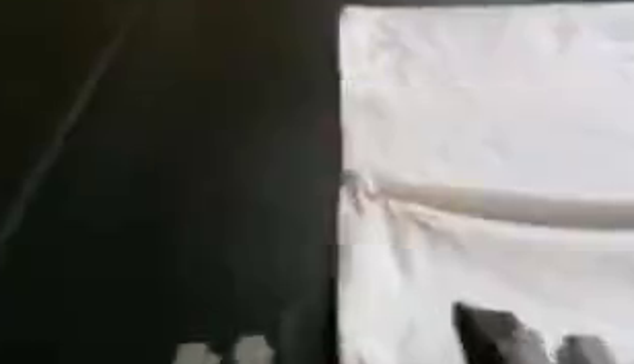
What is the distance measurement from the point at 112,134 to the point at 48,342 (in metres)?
0.164

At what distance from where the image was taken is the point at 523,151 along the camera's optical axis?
1.244 feet

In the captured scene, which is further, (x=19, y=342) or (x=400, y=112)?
(x=400, y=112)

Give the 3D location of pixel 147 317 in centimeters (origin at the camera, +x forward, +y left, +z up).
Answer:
(30.9, 7.5, -6.0)

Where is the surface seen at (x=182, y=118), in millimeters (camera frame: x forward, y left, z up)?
(443, 86, 42)

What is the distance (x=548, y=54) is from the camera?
1.548ft

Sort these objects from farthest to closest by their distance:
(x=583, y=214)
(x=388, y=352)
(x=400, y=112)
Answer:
1. (x=400, y=112)
2. (x=583, y=214)
3. (x=388, y=352)

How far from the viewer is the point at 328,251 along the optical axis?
333 millimetres

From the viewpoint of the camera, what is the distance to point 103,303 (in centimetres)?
31.8

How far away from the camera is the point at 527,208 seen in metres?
0.340

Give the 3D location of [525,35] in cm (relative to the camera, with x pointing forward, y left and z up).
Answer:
(49.6, -15.6, 10.9)

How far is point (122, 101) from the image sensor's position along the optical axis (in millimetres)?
465

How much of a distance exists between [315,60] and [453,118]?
0.415 feet

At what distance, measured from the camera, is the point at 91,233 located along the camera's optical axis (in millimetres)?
359

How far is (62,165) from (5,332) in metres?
0.126

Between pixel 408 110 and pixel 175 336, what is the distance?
20.7 cm

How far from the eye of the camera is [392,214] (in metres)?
0.340

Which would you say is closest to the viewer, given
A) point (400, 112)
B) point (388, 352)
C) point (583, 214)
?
point (388, 352)

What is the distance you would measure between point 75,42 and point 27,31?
5.5 centimetres

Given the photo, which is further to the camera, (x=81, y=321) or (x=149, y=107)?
(x=149, y=107)

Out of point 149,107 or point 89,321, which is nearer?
point 89,321

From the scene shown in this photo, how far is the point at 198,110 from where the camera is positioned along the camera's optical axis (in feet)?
1.481

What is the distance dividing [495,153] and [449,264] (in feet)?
0.336
